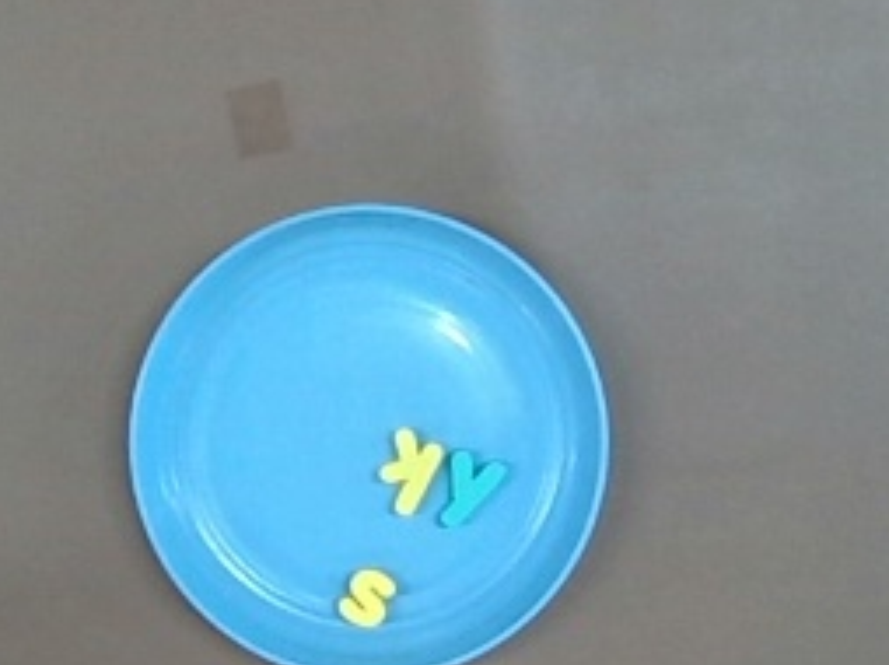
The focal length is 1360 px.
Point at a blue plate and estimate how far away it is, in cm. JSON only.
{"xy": [351, 327], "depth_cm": 57.5}
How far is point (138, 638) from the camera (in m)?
0.59
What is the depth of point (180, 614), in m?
0.59
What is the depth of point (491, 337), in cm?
57.3
